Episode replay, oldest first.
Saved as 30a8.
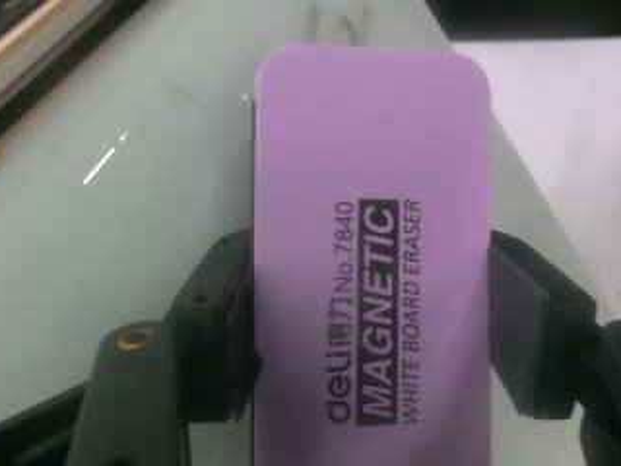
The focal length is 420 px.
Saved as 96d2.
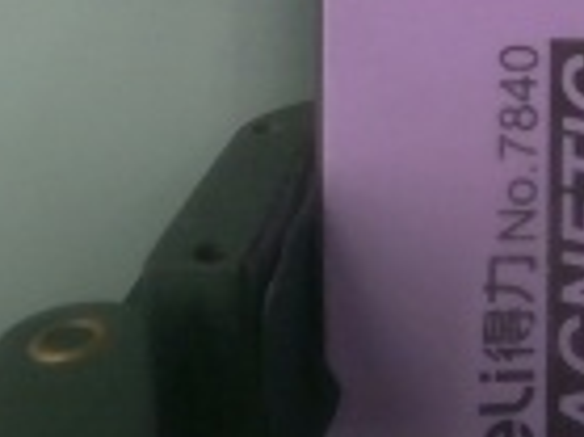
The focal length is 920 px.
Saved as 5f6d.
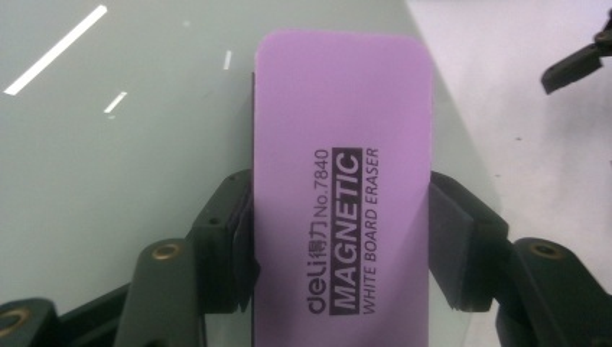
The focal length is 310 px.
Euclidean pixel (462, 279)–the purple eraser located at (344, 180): 1.5 inches
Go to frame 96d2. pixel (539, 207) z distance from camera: 3.3 inches
